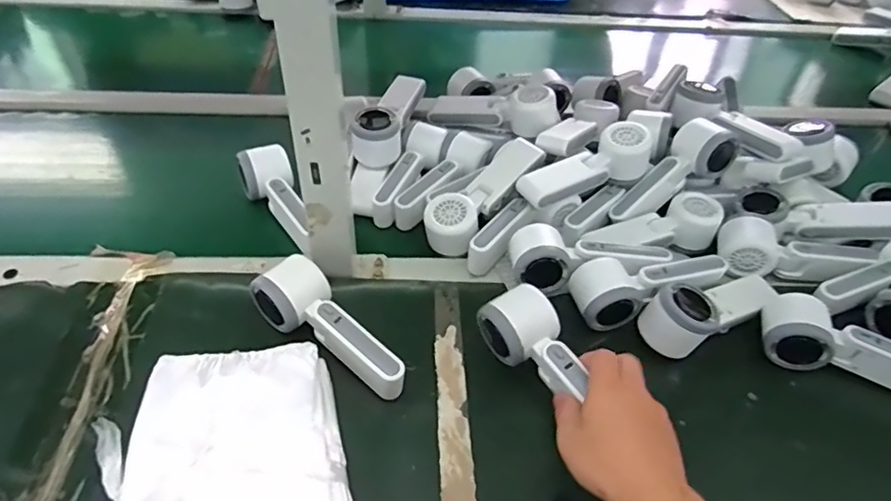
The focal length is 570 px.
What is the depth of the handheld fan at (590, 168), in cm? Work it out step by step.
Endpoints: (531, 205), (651, 134)
Real size ≈ 15.9 cm
Apparent size = √((651 - 531)² + (205 - 134)²) = 139 px
Depth = focal length × real size / apparent size = 570 × 15.9 / 139 = 65.2 cm
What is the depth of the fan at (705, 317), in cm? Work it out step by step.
Endpoints: (648, 344), (761, 277)
Real size ≈ 13.3 cm
Apparent size = √((761 - 648)² + (344 - 277)²) = 131 px
Depth = focal length × real size / apparent size = 570 × 13.3 / 131 = 57.9 cm
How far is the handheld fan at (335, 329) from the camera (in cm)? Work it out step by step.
Endpoints: (271, 267), (389, 400)
Real size ≈ 16.1 cm
Apparent size = √((389 - 271)² + (400 - 267)²) = 178 px
Depth = focal length × real size / apparent size = 570 × 16.1 / 178 = 51.6 cm
